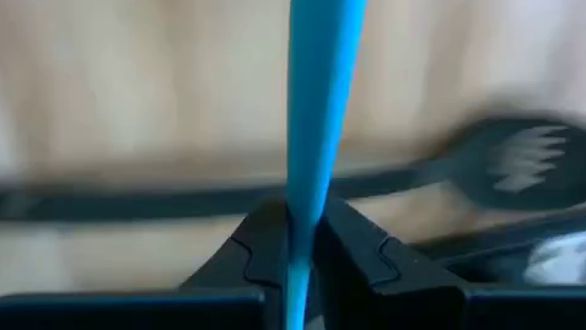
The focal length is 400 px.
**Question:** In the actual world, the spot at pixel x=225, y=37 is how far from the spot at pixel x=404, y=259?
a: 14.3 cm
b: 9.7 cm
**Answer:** a

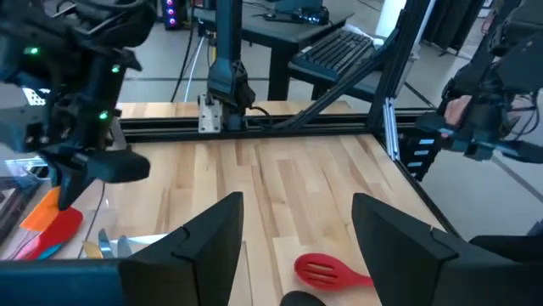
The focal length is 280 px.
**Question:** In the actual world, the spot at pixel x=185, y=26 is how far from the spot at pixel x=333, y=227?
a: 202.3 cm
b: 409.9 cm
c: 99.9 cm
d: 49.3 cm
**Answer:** b

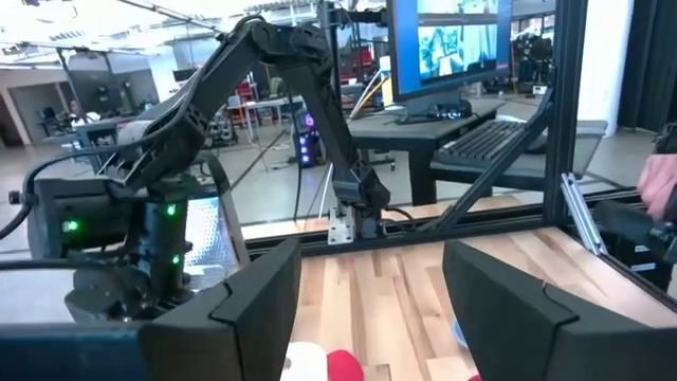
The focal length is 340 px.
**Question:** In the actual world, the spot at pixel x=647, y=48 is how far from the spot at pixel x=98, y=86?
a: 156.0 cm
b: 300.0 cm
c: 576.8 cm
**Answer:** c

